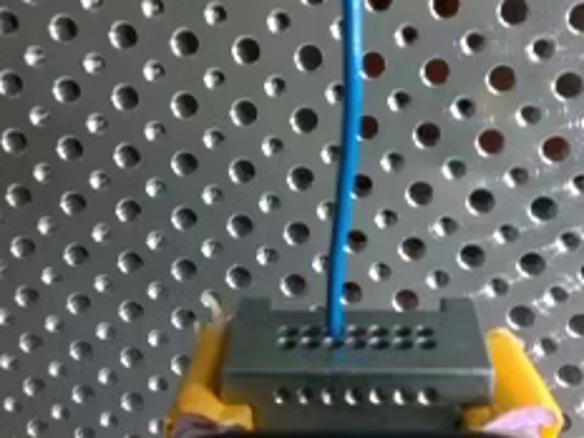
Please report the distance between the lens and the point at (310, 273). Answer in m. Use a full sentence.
Looking through the camera, the point at (310, 273) is about 0.27 meters away.
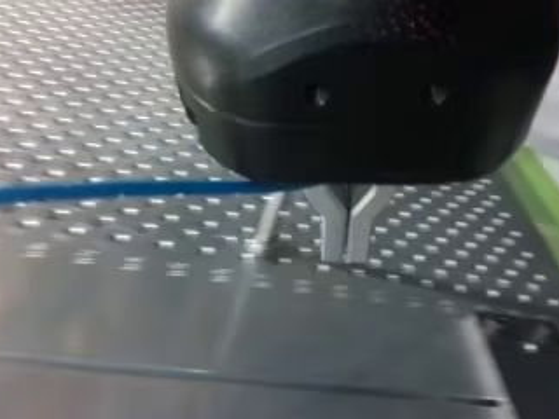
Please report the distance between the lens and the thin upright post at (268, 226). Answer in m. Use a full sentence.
Looking through the camera, the thin upright post at (268, 226) is about 0.26 meters away.
